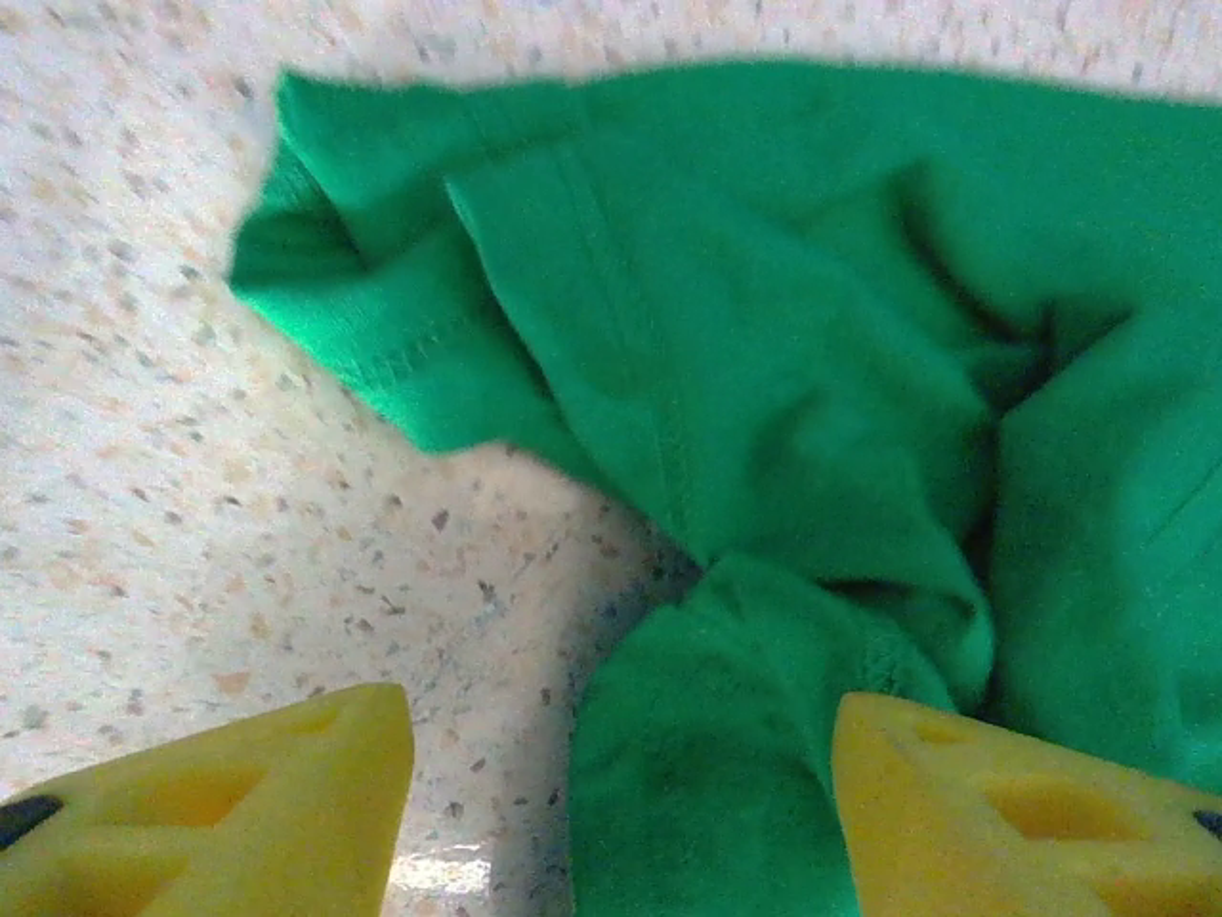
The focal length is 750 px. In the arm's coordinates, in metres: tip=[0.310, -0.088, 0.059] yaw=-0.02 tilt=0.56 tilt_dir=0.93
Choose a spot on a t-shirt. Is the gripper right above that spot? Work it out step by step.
T-shirt: pixel (764, 344)
Going straight down, the gripper lands at: (534, 637)
Error right in the picture ≈ 0.035 m
Error up in the picture ≈ 0.053 m
Picture right, in the arm's axes = (cos(yaw), sin(yaw)) = (cos(-0.02), sin(-0.02)) = (1.000, -0.020)
Picture up, in the arm's axes = (-sin(yaw), cos(yaw)) = (0.020, 1.000)
Move = error right * picture right + error up * picture up = 0.035 * (1.000, -0.020) + 0.053 * (0.020, 1.000) = (0.036, 0.052) m
Goal = tip + move = (0.310, -0.088) + (0.036, 0.052) = (0.346, -0.036) m
Length of the move = sqrt(0.036^2 + 0.052^2) = 0.063 m
Lined up (within 0.02 m)? 0.063 >= 0.02, so no
